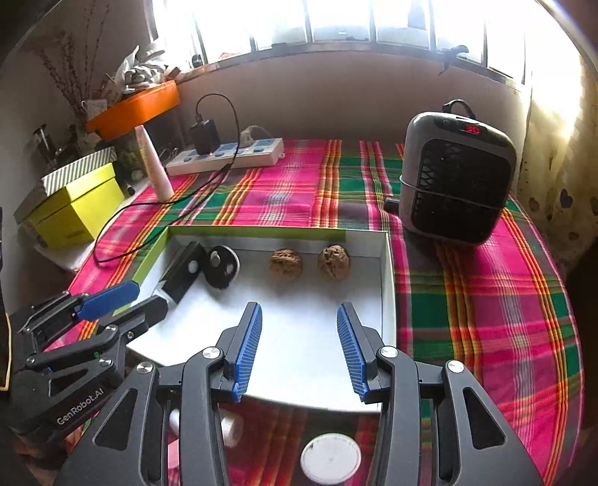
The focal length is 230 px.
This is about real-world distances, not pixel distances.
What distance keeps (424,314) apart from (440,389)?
0.124 metres

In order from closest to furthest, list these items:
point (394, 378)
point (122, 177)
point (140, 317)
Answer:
point (394, 378) < point (140, 317) < point (122, 177)

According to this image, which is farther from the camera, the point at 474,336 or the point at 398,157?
the point at 398,157

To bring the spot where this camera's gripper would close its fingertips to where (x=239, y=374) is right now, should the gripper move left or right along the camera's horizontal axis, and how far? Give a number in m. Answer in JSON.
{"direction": "left", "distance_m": 0.022}

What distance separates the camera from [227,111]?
0.491 m

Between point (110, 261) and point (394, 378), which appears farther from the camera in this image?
point (110, 261)

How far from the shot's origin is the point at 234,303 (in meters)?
0.201

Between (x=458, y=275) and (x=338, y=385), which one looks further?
(x=458, y=275)

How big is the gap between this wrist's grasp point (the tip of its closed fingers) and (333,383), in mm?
66

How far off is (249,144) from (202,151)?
0.333ft

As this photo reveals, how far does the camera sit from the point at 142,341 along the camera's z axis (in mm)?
179

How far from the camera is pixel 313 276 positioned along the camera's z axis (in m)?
0.211

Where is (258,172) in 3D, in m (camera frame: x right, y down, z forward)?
(-0.065, -0.130, 0.365)

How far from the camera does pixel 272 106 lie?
0.466m

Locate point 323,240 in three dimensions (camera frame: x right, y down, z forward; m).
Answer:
(0.024, -0.009, 0.211)

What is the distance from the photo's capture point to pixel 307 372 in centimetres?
15.3

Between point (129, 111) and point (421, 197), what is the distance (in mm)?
570

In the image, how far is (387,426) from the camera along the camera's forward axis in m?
0.046

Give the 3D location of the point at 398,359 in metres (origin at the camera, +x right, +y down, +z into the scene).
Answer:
(0.037, 0.040, 0.072)

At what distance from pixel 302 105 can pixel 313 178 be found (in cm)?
25.3

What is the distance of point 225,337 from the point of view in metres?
0.088

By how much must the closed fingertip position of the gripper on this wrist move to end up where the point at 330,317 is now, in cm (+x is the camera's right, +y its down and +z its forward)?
(2.6, 1.8, 5.2)

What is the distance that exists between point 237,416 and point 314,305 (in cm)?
11.0

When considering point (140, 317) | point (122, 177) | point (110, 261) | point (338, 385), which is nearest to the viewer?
point (140, 317)

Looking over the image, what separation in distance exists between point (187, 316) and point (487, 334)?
0.916ft

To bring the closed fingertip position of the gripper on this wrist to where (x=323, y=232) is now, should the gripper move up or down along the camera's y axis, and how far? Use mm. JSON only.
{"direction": "up", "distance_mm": 53}

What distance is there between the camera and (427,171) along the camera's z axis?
0.558 feet
